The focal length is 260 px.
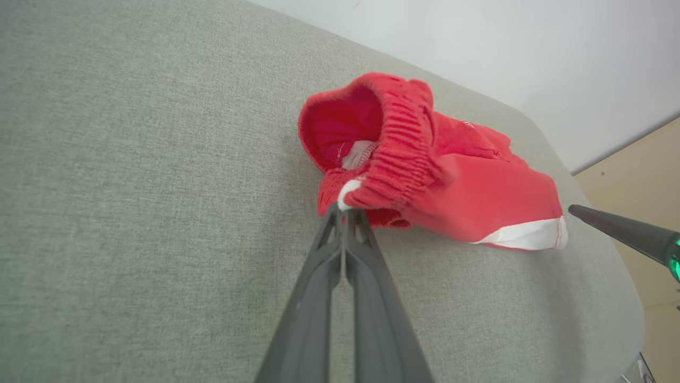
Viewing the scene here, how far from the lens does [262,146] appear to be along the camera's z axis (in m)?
0.191

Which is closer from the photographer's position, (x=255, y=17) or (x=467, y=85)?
(x=255, y=17)

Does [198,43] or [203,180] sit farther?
[198,43]

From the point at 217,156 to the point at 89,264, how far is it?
0.089m

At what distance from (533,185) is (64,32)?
426 millimetres

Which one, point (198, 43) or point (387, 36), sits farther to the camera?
point (387, 36)

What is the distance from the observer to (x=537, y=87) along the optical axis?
69.9 centimetres

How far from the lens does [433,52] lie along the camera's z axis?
1.891ft

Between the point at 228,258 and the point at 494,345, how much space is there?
8.73 inches

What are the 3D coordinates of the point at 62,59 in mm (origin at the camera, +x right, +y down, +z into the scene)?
(-185, -95, 157)

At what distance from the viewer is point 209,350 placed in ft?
0.423

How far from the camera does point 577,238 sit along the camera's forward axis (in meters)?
0.355

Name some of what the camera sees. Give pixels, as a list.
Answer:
- elastic waistband [396,160]

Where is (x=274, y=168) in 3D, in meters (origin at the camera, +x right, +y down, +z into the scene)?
(-0.048, -0.025, 0.186)

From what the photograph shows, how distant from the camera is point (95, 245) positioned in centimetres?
12.4

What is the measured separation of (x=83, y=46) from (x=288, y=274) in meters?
0.215

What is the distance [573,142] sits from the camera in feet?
3.040

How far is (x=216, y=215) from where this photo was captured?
15.5 centimetres
